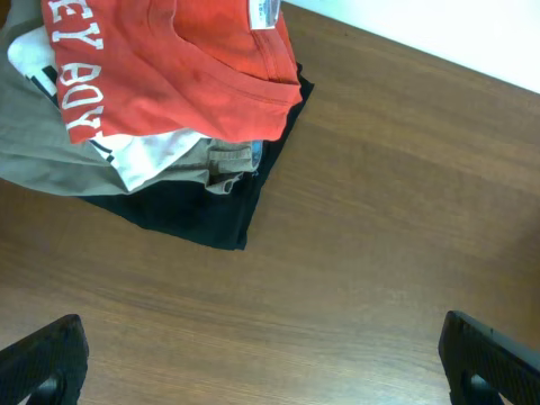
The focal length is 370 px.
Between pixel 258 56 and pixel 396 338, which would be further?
pixel 396 338

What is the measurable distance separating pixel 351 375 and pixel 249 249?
0.657ft

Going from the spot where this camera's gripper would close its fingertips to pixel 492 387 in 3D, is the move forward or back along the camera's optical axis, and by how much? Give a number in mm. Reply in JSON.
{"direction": "back", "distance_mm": 19}

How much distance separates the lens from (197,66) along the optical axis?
326 millimetres

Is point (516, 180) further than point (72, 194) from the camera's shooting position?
Yes

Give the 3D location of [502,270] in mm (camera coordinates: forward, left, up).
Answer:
(501, -319, -93)

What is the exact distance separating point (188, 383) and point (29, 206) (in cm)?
26.5

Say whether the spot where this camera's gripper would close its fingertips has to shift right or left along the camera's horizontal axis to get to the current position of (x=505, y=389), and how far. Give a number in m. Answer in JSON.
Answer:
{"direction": "right", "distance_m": 0.048}

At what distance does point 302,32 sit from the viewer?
1.577 feet

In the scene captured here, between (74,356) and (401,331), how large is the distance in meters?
0.451

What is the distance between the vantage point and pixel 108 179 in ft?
1.233

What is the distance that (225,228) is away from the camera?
401 millimetres

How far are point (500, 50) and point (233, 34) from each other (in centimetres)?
36.4

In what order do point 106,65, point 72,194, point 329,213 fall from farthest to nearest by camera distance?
1. point 329,213
2. point 72,194
3. point 106,65

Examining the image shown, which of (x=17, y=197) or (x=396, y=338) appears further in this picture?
(x=396, y=338)

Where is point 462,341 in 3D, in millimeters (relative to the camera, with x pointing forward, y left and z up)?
(86, -46, -33)

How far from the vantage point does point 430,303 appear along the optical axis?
476 millimetres

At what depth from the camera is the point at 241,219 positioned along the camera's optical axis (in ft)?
1.332

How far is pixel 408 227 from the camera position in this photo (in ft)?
1.579

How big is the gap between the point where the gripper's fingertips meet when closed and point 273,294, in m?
0.352

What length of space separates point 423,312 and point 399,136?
233 mm

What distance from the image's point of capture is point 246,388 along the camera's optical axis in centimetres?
42.2

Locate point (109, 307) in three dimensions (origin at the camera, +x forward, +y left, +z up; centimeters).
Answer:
(40.4, 17.9, -11.7)

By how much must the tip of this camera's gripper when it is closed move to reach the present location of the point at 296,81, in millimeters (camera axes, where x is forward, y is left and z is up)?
(252, -27, 149)

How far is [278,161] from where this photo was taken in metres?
0.457

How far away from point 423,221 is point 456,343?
1.403 ft

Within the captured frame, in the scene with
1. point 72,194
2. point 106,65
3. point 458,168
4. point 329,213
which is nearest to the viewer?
point 106,65
